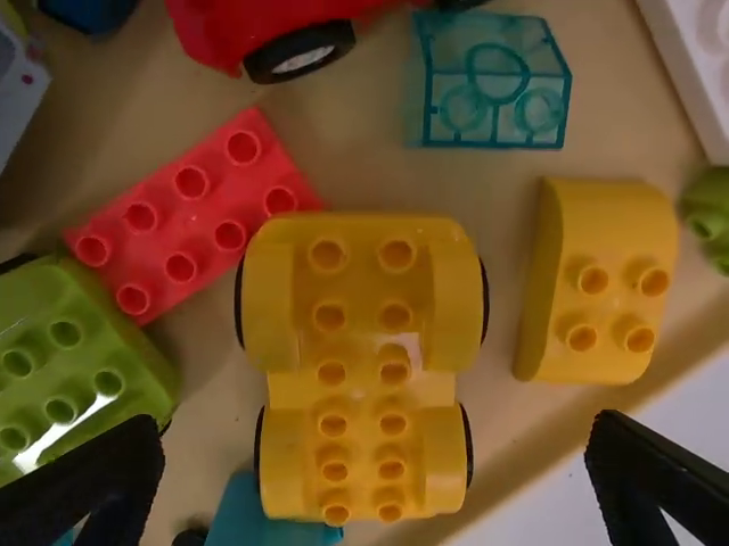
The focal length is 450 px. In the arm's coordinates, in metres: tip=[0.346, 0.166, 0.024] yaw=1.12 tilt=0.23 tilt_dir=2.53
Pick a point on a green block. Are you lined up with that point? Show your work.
Green block: at (74, 364)
Spot straight below the gripper: (372, 385)
Offset right in the image ≈ -0.078 m
Offset up in the image ≈ 0.007 m
Image right, in the arm's axes = (cos(yaw), sin(yaw)) = (cos(1.12), sin(1.12)) = (0.436, 0.900)
Image up, in the arm's axes = (-sin(yaw), cos(yaw)) = (-0.900, 0.436)
Move = offset right × image right + offset up × image up = -0.078 × (0.436, 0.900) + 0.007 × (-0.900, 0.436) = (-0.040, -0.067) m
New position = tip + move = (0.346, 0.166) + (-0.040, -0.067) = (0.306, 0.099) m
Length of the move = √((-0.040)² + (-0.067)²) = 0.078 m
Lined up (within 0.02 m)? 0.078 ≥ 0.02, so no
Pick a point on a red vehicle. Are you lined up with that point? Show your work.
Red vehicle: at (256, 34)
Spot straight below the gripper: (372, 385)
Offset right in the image ≈ -0.024 m
Offset up in the image ≈ 0.083 m
Image right, in the arm's axes = (cos(yaw), sin(yaw)) = (cos(1.12), sin(1.12)) = (0.436, 0.900)
Image up, in the arm's axes = (-sin(yaw), cos(yaw)) = (-0.900, 0.436)
Move = offset right × image right + offset up × image up = -0.024 × (0.436, 0.900) + 0.083 × (-0.900, 0.436) = (-0.085, 0.015) m
New position = tip + move = (0.346, 0.166) + (-0.085, 0.015) = (0.261, 0.181) m
Length of the move = √((-0.085)² + 0.015²) = 0.086 m
Lined up (within 0.02 m)? 0.086 ≥ 0.02, so no
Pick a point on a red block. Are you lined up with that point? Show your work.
Red block: at (195, 209)
Spot straight below the gripper: (372, 385)
Offset right in the image ≈ -0.047 m
Offset up in the image ≈ 0.046 m
Image right, in the arm's axes = (cos(yaw), sin(yaw)) = (cos(1.12), sin(1.12)) = (0.436, 0.900)
Image up, in the arm's axes = (-sin(yaw), cos(yaw)) = (-0.900, 0.436)
Move = offset right × image right + offset up × image up = -0.047 × (0.436, 0.900) + 0.046 × (-0.900, 0.436) = (-0.062, -0.022) m
New position = tip + move = (0.346, 0.166) + (-0.062, -0.022) = (0.284, 0.144) m
Length of the move = √((-0.062)² + (-0.022)²) = 0.066 m
Lined up (within 0.02 m)? 0.066 ≥ 0.02, so no
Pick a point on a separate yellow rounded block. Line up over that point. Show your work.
Separate yellow rounded block: at (614, 279)
Spot straight below the gripper: (372, 385)
Offset right in the image ≈ 0.065 m
Offset up in the image ≈ 0.027 m
Image right, in the arm's axes = (cos(yaw), sin(yaw)) = (cos(1.12), sin(1.12)) = (0.436, 0.900)
Image up, in the arm's axes = (-sin(yaw), cos(yaw)) = (-0.900, 0.436)
Move = offset right × image right + offset up × image up = 0.065 × (0.436, 0.900) + 0.027 × (-0.900, 0.436) = (0.004, 0.070) m
New position = tip + move = (0.346, 0.166) + (0.004, 0.070) = (0.350, 0.236) m
Length of the move = √(0.004² + 0.070²) = 0.070 m
Lined up to begin with (within 0.02 m)? 0.070 ≥ 0.02, so no
